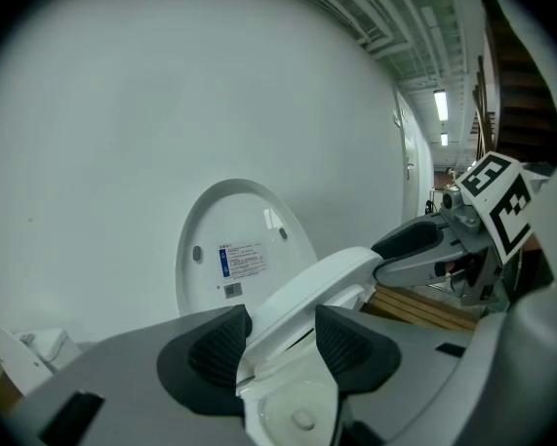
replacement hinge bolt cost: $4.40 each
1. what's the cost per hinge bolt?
Each hinge bolt costs $4.40.
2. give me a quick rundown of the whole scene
A gripper with two dark fingers is at a white toilet whose lid is up against a plain pale wall, with the seat partly raised. A second gripper carrying a black-and-white marker cube reaches in from the right. Behind it, a corridor with ceiling lights and exposed pipes runs into the distance.
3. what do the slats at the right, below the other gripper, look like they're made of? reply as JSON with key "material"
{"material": "wood"}
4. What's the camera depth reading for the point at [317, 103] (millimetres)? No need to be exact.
Looks like 623 mm.
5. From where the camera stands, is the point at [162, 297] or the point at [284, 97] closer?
Should be the point at [162, 297].
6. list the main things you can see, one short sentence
I can see a white toilet with its lid and seat, two grippers, a marker cube, a pale wall, wooden slats, ceiling pipes and lights.
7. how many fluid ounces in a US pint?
16 US fluid ounces
